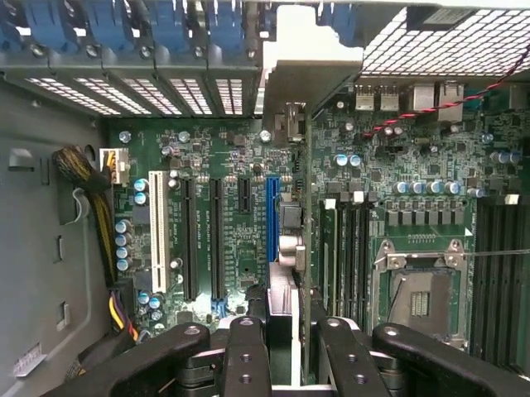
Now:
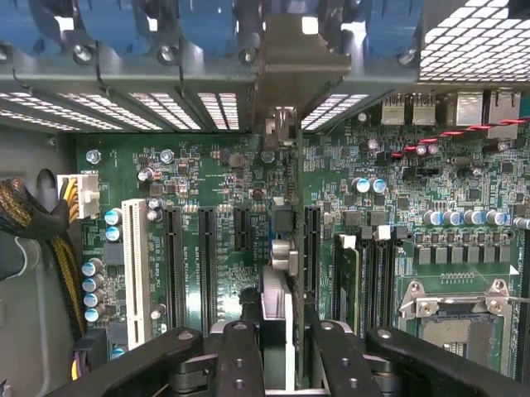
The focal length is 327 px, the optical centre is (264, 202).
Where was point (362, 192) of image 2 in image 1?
[341, 165]
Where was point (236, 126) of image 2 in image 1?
[240, 111]
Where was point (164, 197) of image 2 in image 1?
[181, 170]
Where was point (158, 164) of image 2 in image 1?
[177, 143]
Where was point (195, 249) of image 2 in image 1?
[206, 212]
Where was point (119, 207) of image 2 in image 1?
[145, 177]
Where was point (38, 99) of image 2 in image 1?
[107, 85]
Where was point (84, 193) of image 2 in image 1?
[120, 164]
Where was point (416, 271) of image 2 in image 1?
[388, 232]
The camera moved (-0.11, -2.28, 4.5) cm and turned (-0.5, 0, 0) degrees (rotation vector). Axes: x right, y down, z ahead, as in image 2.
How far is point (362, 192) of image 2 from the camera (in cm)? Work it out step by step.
Same point in image 1: (341, 165)
Lens distortion: small
Without the rotation = (341, 165) rotated by (0.5, 0, 0) degrees = (341, 162)
Parallax in y = 162 - 192 = -30 px
Pixels from centre = 162 - 202 = -40 px
Depth = (focal length × move down - pixels from centre × move ahead) / parallax = (327 × (-2.28) - (-40) × 4.5) / (-30) = (-745.56 - (-180)) / (-30) = -565.56 / (-30) = 18.9 cm
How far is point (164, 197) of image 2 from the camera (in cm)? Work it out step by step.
Same point in image 1: (181, 170)
Lens distortion: small
Without the rotation = (181, 170) rotated by (0.5, 0, 0) degrees = (181, 167)
Parallax in y = 167 - 197 = -30 px
Pixels from centre = 167 - 202 = -35 px
Depth = (focal length × move down - pixels from centre × move ahead) / parallax = (327 × (-2.28) - (-35) × 4.5) / (-30) = (-745.56 - (-157.5)) / (-30) = -588.06 / (-30) = 19.6 cm
